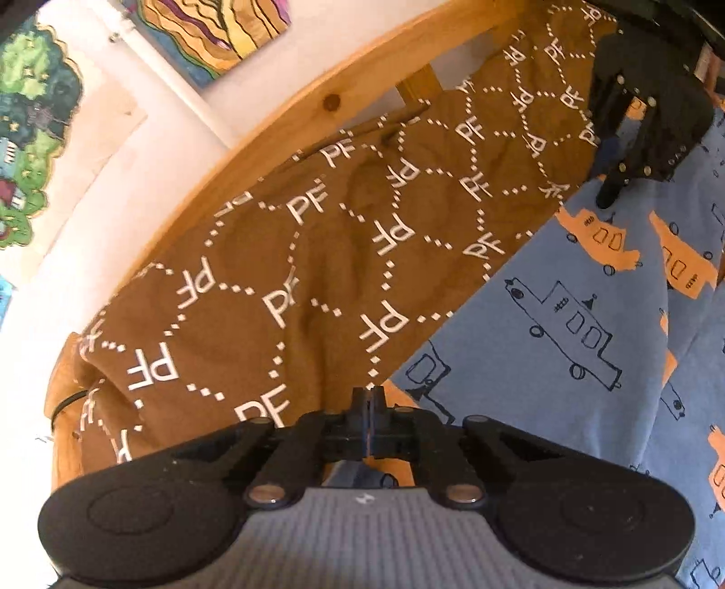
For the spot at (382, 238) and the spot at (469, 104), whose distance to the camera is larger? the spot at (469, 104)
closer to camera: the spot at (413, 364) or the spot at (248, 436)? the spot at (248, 436)
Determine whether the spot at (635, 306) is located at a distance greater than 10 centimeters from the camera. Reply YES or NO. YES
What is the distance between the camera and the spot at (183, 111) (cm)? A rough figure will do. 27 centimeters
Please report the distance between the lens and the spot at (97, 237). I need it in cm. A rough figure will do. 28 centimeters
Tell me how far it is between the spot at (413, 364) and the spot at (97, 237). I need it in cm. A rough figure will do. 36 centimeters
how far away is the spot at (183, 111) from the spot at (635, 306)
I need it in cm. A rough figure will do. 43 centimeters
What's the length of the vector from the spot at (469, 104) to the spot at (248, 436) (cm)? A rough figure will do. 36 centimeters
